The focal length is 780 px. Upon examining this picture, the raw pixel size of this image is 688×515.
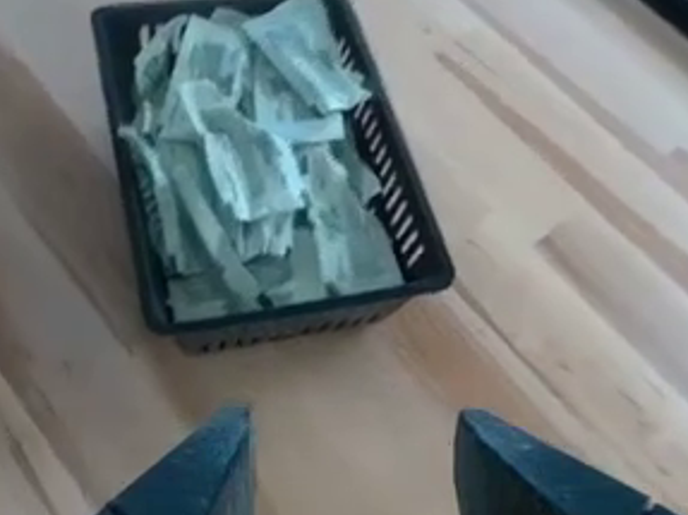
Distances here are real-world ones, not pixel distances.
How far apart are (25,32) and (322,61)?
159 millimetres

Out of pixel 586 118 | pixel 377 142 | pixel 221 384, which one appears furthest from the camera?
pixel 586 118

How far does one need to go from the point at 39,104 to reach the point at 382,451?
223 mm

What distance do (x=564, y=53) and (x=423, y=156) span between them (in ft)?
0.383

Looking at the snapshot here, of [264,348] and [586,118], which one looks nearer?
[264,348]

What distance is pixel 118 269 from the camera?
323 mm

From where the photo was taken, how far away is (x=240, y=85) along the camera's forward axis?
31.8cm

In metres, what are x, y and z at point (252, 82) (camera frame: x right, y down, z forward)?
(-0.038, -0.071, 0.320)

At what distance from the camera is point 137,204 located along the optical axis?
281 millimetres

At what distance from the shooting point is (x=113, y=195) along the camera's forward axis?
341 millimetres

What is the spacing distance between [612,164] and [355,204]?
0.163m

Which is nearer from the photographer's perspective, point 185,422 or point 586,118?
point 185,422

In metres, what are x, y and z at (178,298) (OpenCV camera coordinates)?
(-0.061, 0.015, 0.283)

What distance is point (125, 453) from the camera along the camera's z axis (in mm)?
283

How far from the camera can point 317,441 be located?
0.300 m

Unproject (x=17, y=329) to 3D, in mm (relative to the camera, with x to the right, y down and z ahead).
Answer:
(-130, 29, 301)

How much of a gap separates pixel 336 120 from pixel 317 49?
3.8 cm

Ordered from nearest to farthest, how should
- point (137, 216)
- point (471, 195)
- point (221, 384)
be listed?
point (137, 216) < point (221, 384) < point (471, 195)

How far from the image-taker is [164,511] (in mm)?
72

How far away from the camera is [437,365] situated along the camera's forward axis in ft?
1.071

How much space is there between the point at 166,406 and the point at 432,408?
0.106 meters

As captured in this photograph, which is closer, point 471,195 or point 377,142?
point 377,142

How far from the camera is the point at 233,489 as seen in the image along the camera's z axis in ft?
0.272
